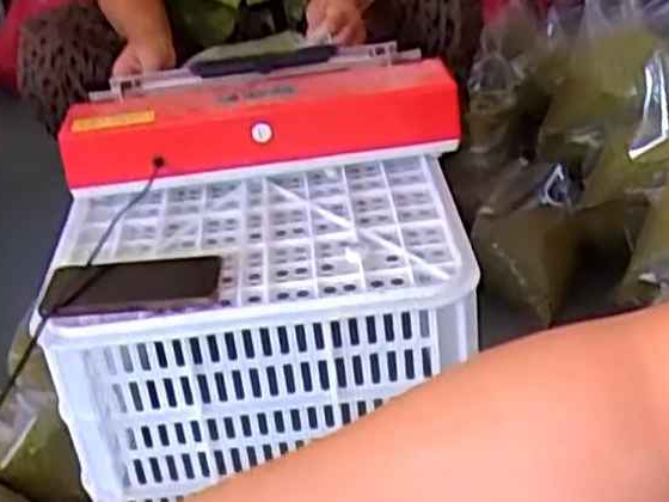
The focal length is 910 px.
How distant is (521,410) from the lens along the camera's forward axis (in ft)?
1.114

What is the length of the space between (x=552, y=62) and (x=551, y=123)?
0.085 meters

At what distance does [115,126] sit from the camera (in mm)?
1000

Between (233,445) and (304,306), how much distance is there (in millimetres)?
174

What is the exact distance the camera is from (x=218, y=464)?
2.961 ft

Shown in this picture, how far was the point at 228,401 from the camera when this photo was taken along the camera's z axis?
858 mm

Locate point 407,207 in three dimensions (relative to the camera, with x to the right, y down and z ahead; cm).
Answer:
(7.7, -4.6, 96.5)

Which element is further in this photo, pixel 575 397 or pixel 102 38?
pixel 102 38

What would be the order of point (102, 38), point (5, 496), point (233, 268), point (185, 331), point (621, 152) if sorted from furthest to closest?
point (102, 38), point (621, 152), point (5, 496), point (233, 268), point (185, 331)

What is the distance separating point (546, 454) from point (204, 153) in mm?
734

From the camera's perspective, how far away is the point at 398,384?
0.860 m

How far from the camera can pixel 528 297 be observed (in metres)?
1.310

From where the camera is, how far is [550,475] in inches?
13.17

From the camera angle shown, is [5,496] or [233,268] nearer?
[233,268]

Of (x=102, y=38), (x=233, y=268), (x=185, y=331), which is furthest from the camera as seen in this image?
(x=102, y=38)

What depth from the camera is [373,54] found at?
1.083m

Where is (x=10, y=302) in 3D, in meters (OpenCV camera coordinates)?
(-0.563, 0.090, 1.572)

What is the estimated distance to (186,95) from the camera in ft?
3.392

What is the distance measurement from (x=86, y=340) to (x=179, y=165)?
0.273 m

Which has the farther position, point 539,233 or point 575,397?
point 539,233

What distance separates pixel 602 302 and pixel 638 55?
351 mm

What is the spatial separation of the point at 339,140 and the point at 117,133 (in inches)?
9.62

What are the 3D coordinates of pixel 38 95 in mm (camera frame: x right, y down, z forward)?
(-440, -232, 1349)
